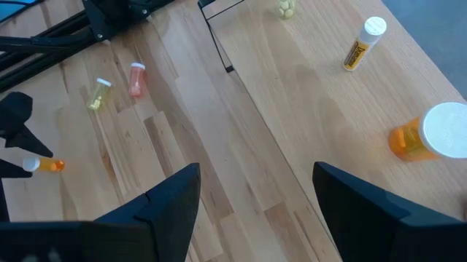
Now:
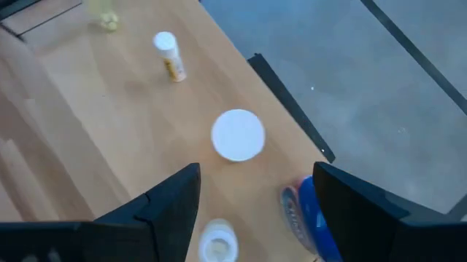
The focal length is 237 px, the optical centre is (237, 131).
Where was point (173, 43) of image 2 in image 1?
[384, 29]
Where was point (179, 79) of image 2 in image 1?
[353, 68]
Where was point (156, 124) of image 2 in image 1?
[326, 110]
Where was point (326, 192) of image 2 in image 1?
on the gripper
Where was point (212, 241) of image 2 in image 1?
hidden
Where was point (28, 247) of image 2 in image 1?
on the gripper
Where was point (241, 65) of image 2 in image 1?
[420, 58]
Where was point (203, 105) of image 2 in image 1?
[376, 96]
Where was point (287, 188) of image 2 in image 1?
out of view
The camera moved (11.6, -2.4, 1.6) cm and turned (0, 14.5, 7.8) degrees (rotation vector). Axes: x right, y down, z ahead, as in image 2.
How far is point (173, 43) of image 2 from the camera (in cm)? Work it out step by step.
In image 1: (384, 29)
Lens distortion: small
Corrected for the turn = (384, 29) rotated by (0, -14.5, -7.8) degrees = (298, 26)
Shift in x = 298 - 173 = 125 px
Pixels from centre = 298 - 237 = 61 px
Depth = (focal length * move right - pixels from centre * move ahead) / shift = (237 * 11.6 - 61 * 1.6) / 125 = (2749.2 - 97.6) / 125 = 2651.6 / 125 = 21.2 cm
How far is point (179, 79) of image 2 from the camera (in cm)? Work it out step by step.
In image 1: (353, 68)
Lens distortion: small
Corrected for the turn = (353, 68) rotated by (0, -14.5, -7.8) degrees = (277, 63)
Shift in x = 277 - 179 = 98 px
Pixels from centre = 277 - 237 = 40 px
Depth = (focal length * move right - pixels from centre * move ahead) / shift = (237 * 11.6 - 40 * 1.6) / 98 = (2749.2 - 64) / 98 = 2685.2 / 98 = 27.4 cm
